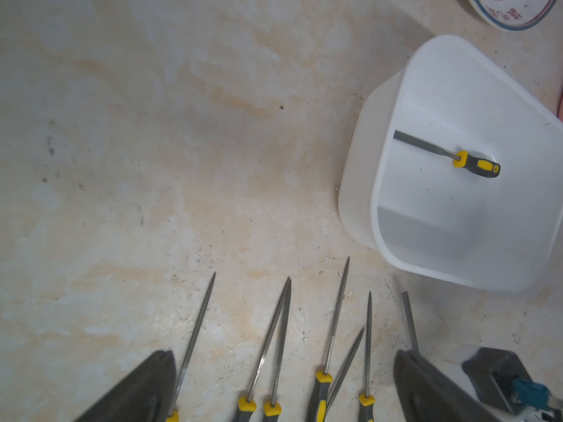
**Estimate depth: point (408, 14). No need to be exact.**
0.24 m

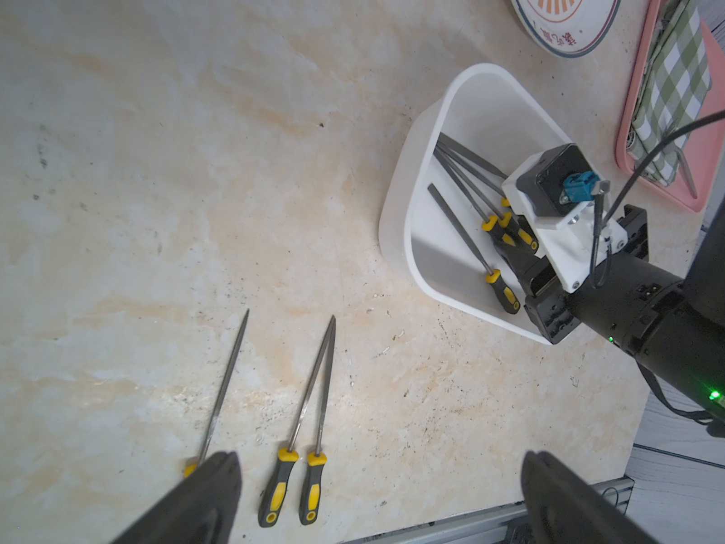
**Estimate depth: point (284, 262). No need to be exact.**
0.24 m

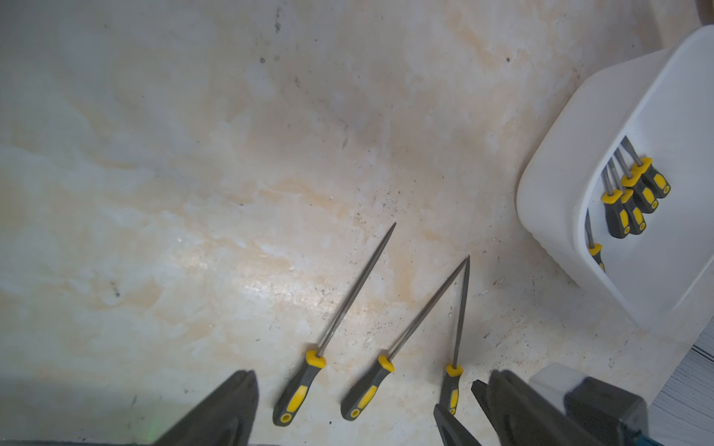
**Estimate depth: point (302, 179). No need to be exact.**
0.16 m

